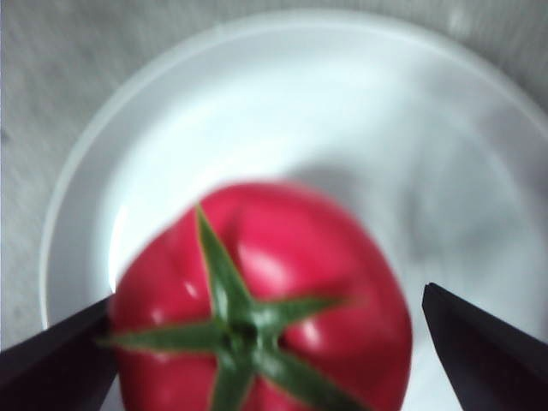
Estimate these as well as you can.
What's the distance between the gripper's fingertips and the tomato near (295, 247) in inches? 1.8 in
